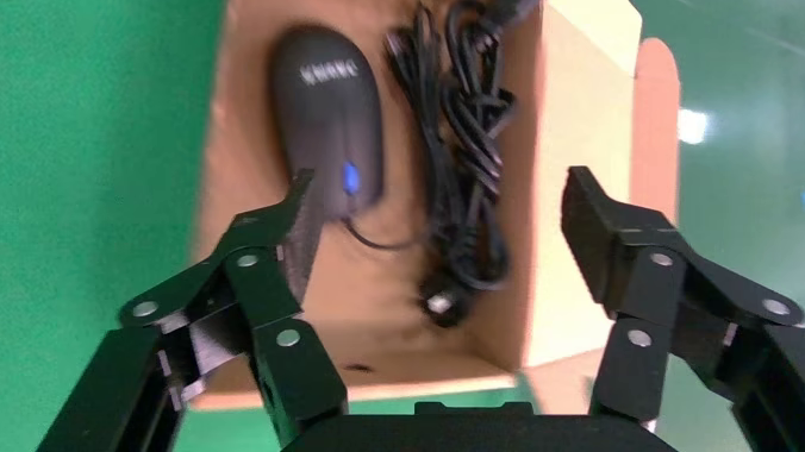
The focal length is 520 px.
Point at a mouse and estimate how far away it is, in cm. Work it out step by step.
Location: (326, 106)
Edges: (312, 23), (346, 219)
Size in the image = √((346 - 312)² + (219 - 23)²) = 199 px
Actual size ≈ 10.7 cm
Depth = focal length · actual size / size in the image = 520 · 10.7 / 199 = 28.0 cm
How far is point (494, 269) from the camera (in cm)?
31.0
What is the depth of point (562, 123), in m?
0.34
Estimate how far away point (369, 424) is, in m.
0.07
